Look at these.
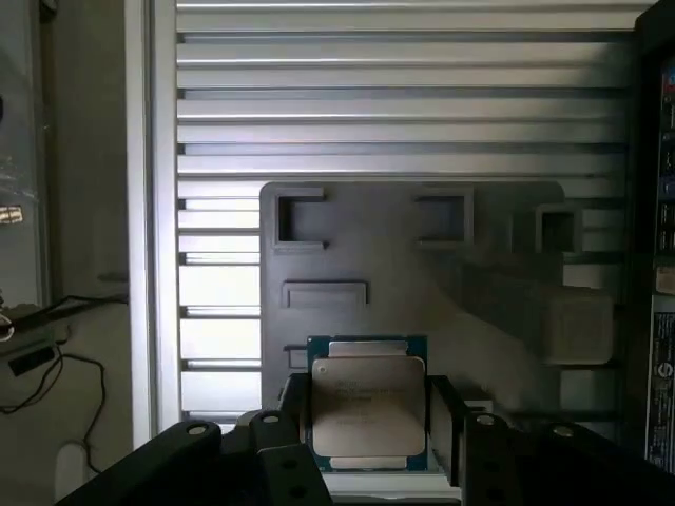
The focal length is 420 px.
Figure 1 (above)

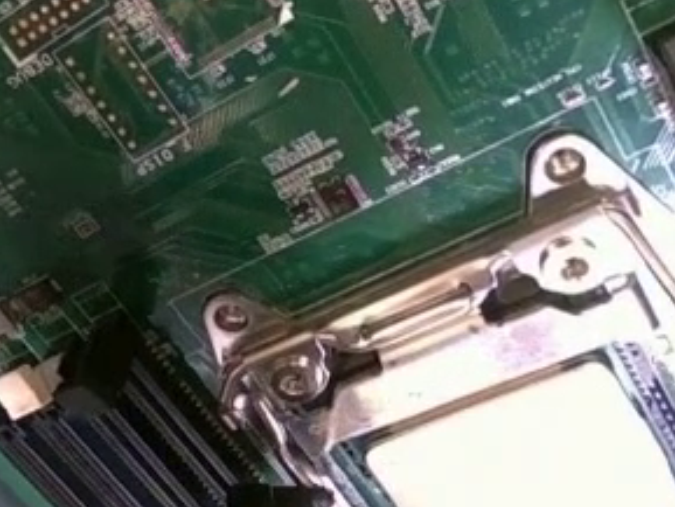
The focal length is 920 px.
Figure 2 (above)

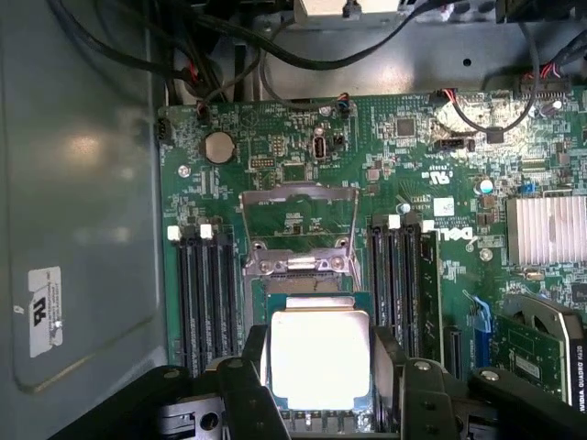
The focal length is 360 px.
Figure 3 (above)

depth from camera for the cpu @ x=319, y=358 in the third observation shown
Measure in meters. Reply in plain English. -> 0.136 m, roughly.
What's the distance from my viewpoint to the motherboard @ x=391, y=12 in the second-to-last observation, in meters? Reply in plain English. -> I'd say 0.123 m.
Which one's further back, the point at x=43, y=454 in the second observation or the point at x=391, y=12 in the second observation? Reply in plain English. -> The point at x=43, y=454 in the second observation, I'd say.
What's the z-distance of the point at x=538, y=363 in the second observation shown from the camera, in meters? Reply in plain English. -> Its depth is about 0.144 m.
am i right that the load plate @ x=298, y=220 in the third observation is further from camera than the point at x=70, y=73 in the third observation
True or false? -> true
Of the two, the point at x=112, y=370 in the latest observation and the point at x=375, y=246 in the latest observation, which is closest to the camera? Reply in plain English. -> The point at x=112, y=370 in the latest observation, by the look of it.
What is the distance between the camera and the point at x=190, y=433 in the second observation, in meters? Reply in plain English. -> About 0.160 m.
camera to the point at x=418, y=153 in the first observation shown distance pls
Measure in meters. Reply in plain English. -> Estimated at 0.298 m.
